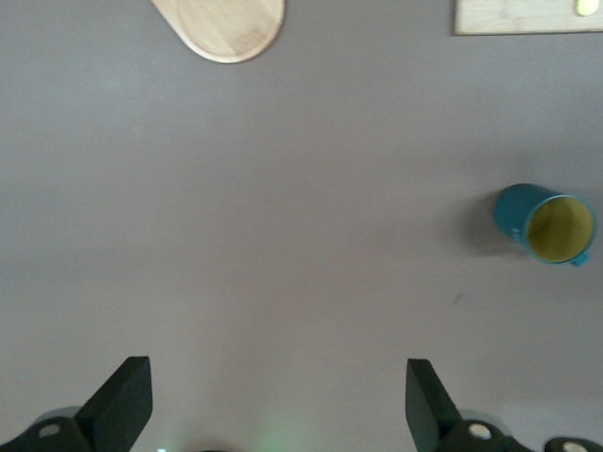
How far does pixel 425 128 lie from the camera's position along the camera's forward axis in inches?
21.84

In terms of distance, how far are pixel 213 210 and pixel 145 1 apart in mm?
273

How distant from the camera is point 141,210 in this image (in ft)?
1.960

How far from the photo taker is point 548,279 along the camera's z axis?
60.5 centimetres

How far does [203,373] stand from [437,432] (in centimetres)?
60.2

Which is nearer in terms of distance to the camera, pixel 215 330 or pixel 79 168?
pixel 79 168

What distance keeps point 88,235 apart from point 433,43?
52.6 cm

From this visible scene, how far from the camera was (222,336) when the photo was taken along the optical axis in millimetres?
644

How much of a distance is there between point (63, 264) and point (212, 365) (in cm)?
26.1

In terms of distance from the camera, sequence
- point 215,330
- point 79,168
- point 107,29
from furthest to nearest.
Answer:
point 215,330 > point 79,168 > point 107,29

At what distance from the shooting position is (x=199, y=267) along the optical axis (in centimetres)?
61.7

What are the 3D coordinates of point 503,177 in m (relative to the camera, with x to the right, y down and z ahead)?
(0.269, -0.065, 0.569)

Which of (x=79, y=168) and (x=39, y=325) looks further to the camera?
(x=39, y=325)

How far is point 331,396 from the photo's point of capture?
66.6 cm

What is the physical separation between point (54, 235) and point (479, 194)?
0.591m

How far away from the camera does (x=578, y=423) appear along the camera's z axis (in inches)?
26.25

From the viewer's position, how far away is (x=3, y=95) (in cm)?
56.1

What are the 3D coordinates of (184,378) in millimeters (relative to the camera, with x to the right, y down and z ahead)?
(-179, 233, 666)

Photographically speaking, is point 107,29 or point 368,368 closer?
point 107,29

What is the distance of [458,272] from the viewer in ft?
1.988

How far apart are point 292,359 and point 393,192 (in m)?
0.289

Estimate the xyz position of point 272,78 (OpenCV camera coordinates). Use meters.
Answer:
(-0.037, -0.186, 0.545)

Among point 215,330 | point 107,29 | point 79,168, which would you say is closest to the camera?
point 107,29
